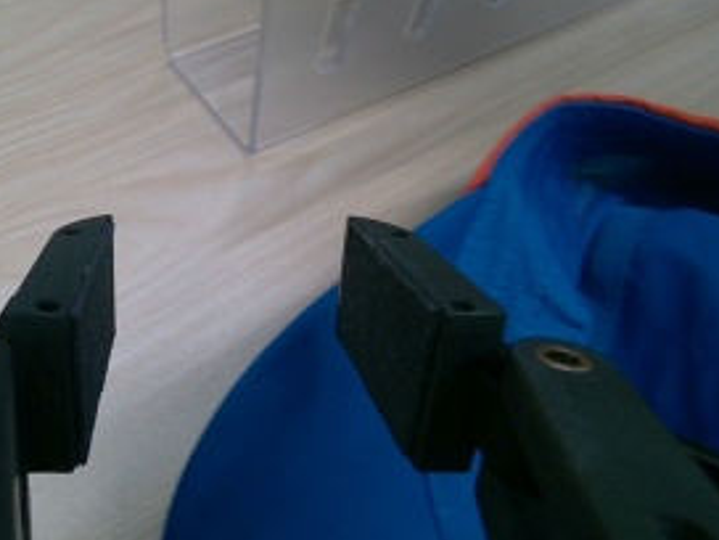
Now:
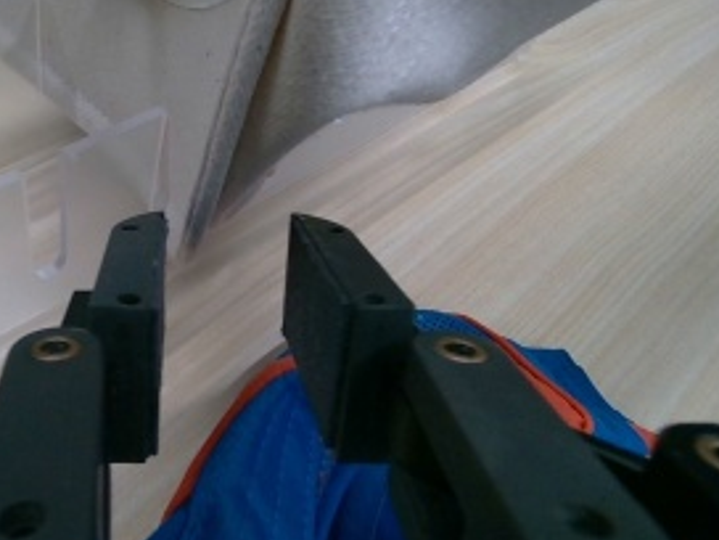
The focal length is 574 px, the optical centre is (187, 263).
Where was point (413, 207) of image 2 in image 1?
[636, 69]
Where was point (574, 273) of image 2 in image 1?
out of view
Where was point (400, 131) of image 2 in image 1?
[618, 8]
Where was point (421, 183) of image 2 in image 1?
[643, 51]
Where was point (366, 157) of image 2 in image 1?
[583, 28]
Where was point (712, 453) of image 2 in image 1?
on the gripper
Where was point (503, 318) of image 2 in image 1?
out of view
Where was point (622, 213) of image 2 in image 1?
out of view
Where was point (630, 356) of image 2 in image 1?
out of view
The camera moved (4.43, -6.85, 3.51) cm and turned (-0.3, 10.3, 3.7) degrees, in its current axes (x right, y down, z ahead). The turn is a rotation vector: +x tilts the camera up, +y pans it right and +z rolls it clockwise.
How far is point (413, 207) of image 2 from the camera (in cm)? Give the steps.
Match in image 1: (636, 69)
Lens distortion: small
With the camera's turn undone = (636, 69) rotated by (0.3, -10.3, -3.7) degrees = (478, 64)
Parallax in y = 64 - 207 = -143 px
Pixels from centre = 64 - 263 = -199 px
Depth = (focal length × move down - pixels from centre × move ahead) / parallax = (574 × (-6.85) - (-199) × 3.51) / (-143) = (-3931.9 - (-698.49)) / (-143) = -3233.41 / (-143) = 22.6 cm
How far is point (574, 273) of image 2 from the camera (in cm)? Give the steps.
Match in image 1: out of view, so can't triangulate
Depth ≈ 21.3 cm
